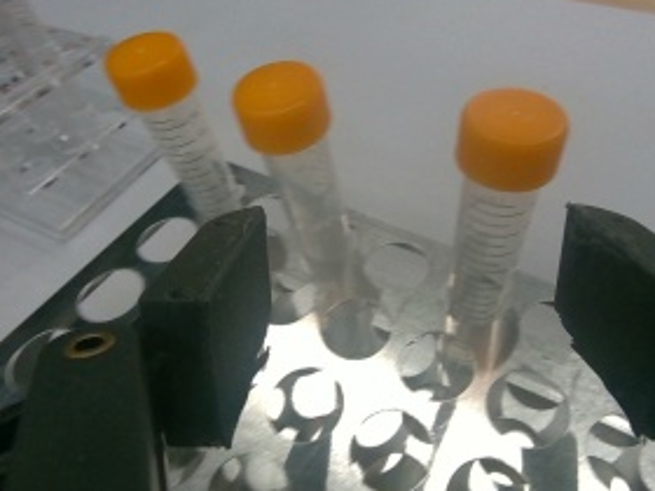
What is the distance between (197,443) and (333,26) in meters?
0.373

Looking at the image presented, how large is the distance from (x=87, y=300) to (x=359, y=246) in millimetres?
81

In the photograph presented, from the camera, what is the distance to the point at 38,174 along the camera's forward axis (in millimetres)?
262

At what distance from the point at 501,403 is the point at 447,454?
0.018 meters

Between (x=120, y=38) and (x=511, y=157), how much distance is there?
41.1cm

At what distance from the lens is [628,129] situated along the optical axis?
0.904 feet

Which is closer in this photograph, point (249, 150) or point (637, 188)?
point (637, 188)

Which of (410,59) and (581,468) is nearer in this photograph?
(581,468)

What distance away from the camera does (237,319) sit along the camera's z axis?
0.273ft

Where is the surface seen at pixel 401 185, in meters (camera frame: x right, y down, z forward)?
(0.040, -0.032, 0.271)

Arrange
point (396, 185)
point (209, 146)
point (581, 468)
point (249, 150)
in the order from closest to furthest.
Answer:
1. point (581, 468)
2. point (209, 146)
3. point (396, 185)
4. point (249, 150)

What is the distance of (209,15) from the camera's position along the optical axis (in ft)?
1.409

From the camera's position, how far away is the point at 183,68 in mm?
136

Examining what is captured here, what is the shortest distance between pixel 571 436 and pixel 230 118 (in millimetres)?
280

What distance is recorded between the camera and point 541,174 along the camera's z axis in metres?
0.093

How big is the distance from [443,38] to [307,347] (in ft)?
0.995

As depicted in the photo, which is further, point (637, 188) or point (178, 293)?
point (637, 188)

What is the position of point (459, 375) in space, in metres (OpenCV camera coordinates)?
(0.032, 0.032, 0.121)

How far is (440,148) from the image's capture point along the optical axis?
0.939 ft

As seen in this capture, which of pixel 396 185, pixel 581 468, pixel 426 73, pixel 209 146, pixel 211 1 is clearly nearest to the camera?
pixel 581 468

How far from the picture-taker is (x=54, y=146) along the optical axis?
0.273m

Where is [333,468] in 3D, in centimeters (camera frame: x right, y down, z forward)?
(0.2, 4.9, 11.2)

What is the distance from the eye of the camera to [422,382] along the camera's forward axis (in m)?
0.121
